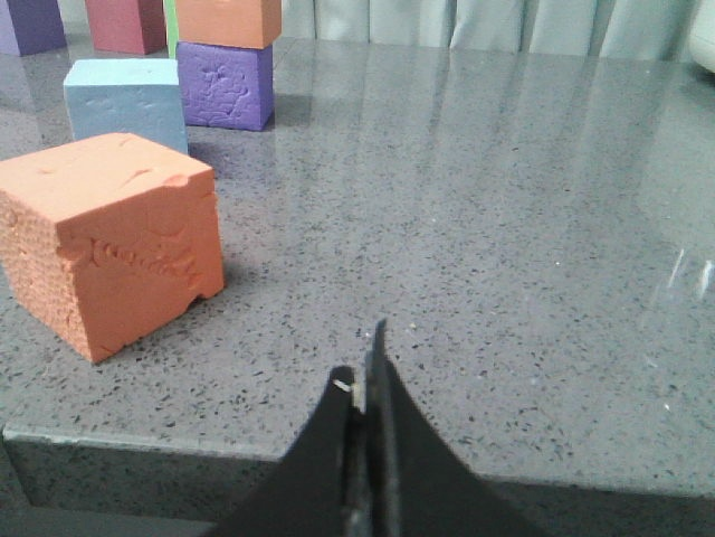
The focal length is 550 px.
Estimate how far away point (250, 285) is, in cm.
25.2
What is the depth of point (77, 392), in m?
0.194
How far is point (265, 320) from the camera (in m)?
0.232
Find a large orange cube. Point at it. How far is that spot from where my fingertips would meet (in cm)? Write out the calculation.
Where the fingertips would meet: pixel (368, 406), depth ≈ 11.7 cm
Large orange cube: pixel (113, 239), depth ≈ 19.2 cm
Ahead = object depth − fingertip depth = 19.2 − 11.7 = 7.5 cm
Right of the fingertips ≈ -8.6 cm
Down from the fingertips ≈ -3.7 cm
Total distance = √(ahead² + right² + down²) = √(7.5² + (-8.6)² + (-3.7)²) = 12.0 cm
